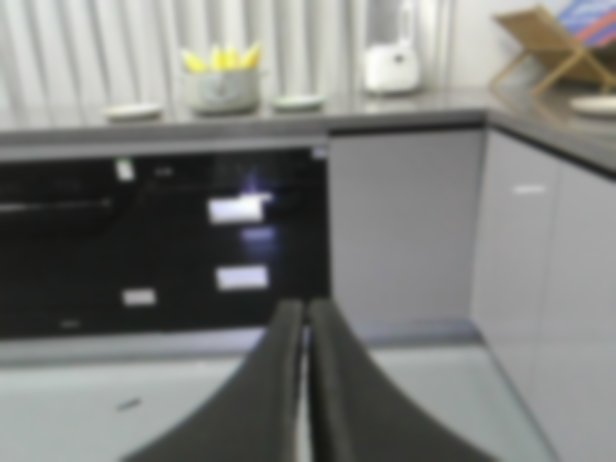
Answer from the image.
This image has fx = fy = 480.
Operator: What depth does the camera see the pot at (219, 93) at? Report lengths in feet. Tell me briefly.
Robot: About 4.7 feet from the camera.
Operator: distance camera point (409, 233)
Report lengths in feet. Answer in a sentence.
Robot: That's 5.0 feet.
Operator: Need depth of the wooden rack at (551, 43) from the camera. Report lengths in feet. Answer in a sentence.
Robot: It's about 5.2 feet away.
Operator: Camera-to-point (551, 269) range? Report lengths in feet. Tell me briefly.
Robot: 3.5 feet, roughly.
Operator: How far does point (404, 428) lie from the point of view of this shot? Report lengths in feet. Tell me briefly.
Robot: 0.2 feet from the camera.
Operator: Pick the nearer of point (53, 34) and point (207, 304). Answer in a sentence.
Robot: Point (207, 304) is closer to the camera.
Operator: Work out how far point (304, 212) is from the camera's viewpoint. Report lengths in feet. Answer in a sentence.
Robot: That's 4.9 feet.
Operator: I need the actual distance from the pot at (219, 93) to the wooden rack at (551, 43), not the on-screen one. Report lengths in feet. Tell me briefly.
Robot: Looks like 3.6 feet.
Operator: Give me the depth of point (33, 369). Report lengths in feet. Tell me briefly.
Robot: Around 5.4 feet.
